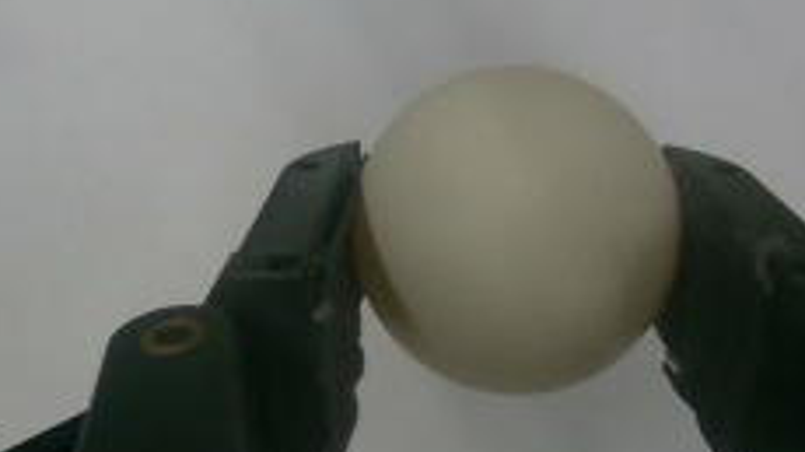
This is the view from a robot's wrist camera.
How far does the white ball lie from the point of view of this shot?
A. 17 cm
B. 4 cm
C. 8 cm
Answer:
C.
the white ball how wide
Answer in cm. No need to be exact.
Answer:
4 cm.
